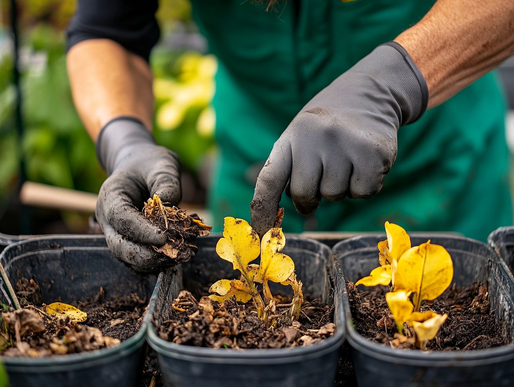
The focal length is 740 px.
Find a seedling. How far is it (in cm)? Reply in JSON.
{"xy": [411, 281], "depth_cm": 58.5}
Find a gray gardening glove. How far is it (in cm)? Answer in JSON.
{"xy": [343, 136], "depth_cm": 68.0}
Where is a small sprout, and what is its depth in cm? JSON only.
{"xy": [253, 273], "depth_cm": 63.9}
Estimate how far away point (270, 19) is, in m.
0.946
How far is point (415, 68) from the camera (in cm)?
72.2
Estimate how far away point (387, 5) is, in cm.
93.1
